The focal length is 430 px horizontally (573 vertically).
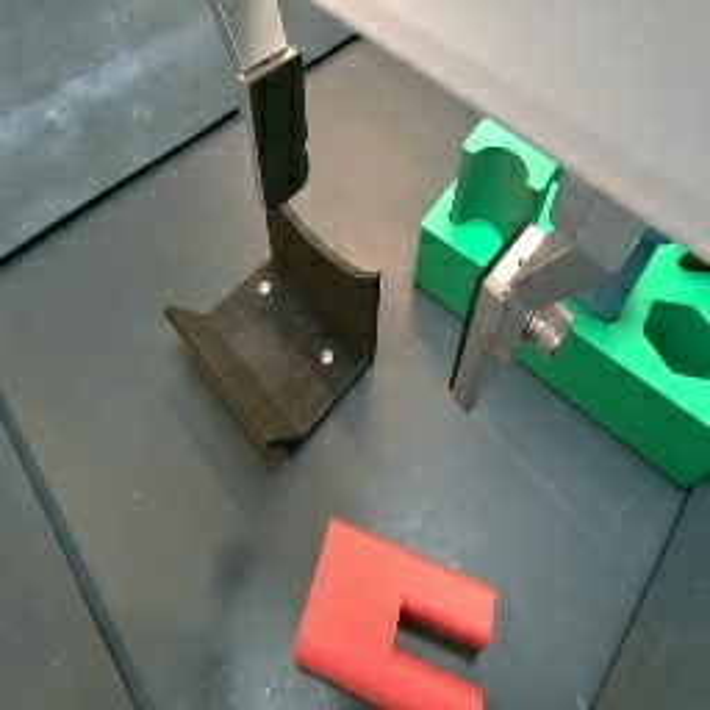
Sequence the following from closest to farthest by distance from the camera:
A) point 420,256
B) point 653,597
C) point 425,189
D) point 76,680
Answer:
1. point 76,680
2. point 653,597
3. point 420,256
4. point 425,189

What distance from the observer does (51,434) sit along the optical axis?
315 millimetres

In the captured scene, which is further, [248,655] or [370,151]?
[370,151]

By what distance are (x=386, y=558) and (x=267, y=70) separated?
0.200 meters

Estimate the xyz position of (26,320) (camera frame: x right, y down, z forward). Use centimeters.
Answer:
(-27.0, -2.2, 36.2)

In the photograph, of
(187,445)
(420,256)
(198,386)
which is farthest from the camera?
(420,256)

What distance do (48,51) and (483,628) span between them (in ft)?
1.674

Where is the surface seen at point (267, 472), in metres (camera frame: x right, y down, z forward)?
(-0.055, 0.062, 0.302)

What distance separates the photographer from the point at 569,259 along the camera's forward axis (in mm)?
91

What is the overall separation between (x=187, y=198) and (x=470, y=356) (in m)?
0.380

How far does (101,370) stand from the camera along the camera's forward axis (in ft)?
1.114

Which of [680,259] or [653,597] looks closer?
[653,597]

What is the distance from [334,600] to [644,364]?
0.749 ft

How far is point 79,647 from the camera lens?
23.6 centimetres

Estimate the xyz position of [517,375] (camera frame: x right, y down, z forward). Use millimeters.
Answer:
(133, 12, 336)

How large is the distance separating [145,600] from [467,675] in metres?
0.196

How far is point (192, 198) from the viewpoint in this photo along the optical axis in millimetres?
429

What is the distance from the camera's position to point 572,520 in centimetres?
28.6

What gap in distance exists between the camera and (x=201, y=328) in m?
0.329

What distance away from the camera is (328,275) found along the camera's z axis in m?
0.321

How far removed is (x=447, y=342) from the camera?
1.151 feet

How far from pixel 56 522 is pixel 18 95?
301mm

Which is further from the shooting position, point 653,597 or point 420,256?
point 420,256
